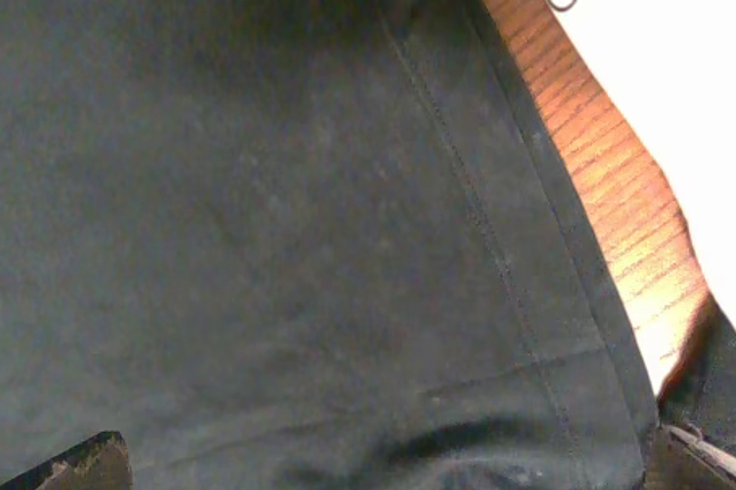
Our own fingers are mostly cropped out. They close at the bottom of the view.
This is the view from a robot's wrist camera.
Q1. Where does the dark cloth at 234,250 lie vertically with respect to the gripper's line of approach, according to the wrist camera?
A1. 0.2 cm up

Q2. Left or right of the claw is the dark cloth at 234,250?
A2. Left

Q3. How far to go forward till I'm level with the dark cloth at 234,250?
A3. About 10.5 cm

